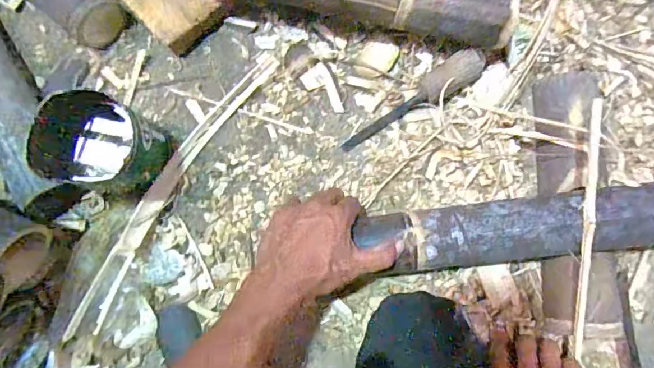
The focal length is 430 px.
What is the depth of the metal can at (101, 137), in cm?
48.2
